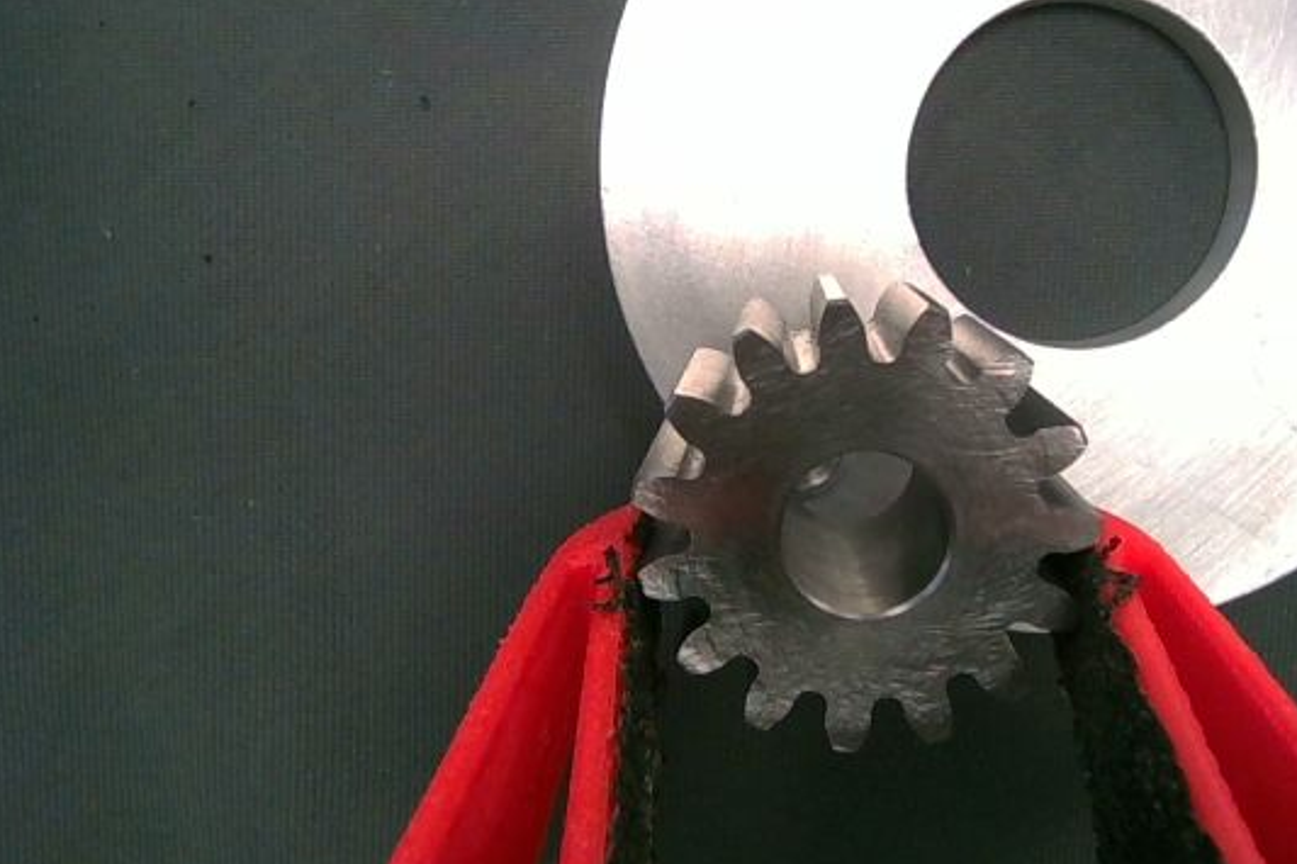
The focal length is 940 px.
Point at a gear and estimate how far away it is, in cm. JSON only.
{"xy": [867, 587], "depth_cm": 8.7}
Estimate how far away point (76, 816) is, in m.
0.146
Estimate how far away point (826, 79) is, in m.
0.130
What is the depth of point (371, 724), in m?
0.145
